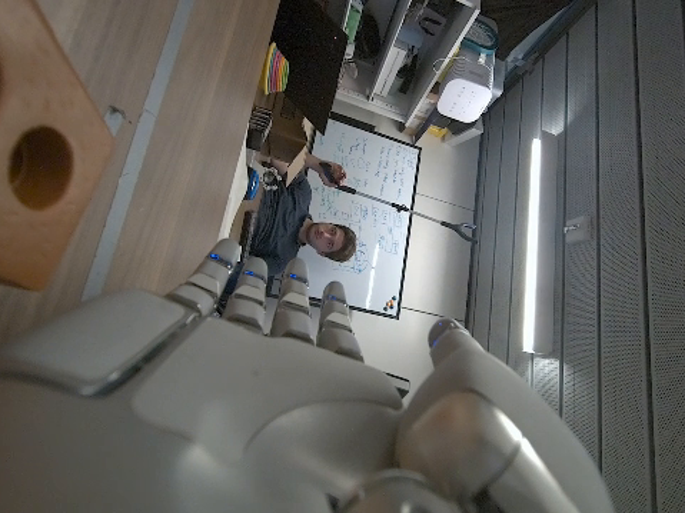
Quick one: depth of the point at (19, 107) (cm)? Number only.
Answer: 7.9
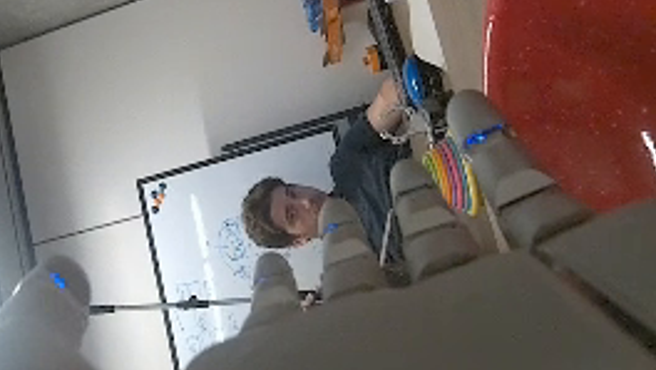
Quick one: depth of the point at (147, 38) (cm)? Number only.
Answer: 228.3
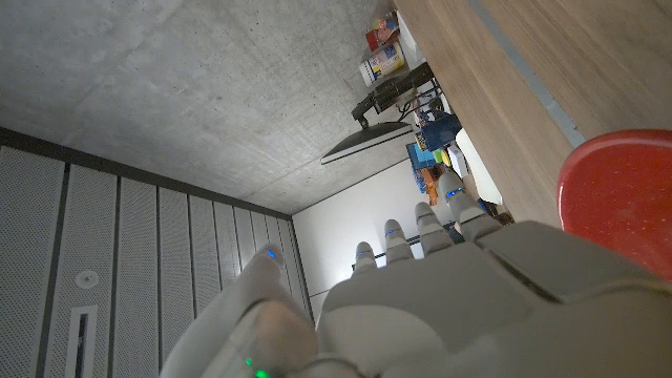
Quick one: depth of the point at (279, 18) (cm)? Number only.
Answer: 92.5
